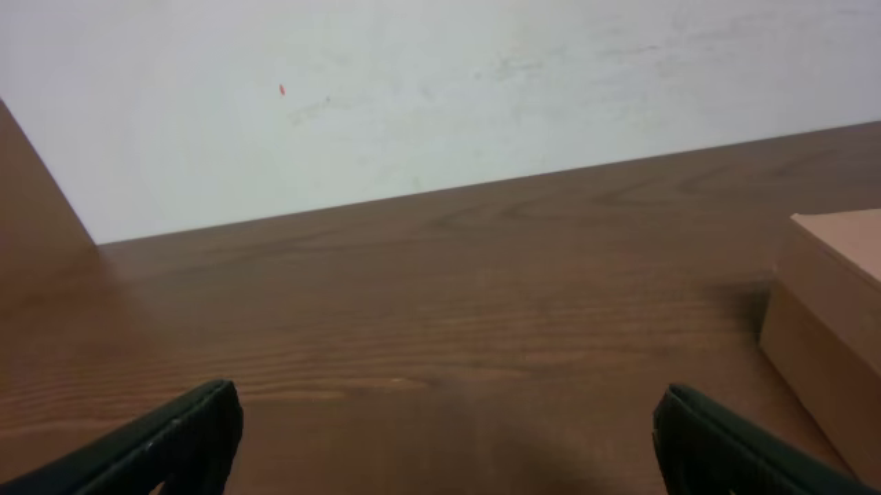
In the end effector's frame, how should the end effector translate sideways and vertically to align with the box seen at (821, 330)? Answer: The gripper should go 20.1 cm right and 7.1 cm down.
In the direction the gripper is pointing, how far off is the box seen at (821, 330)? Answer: 12.2 cm.
